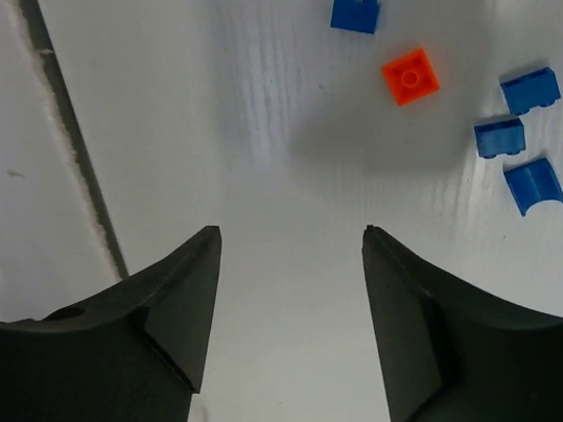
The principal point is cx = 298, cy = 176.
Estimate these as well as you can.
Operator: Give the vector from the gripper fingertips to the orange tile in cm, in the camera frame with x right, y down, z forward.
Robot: (4.4, -5.8, 0.0)
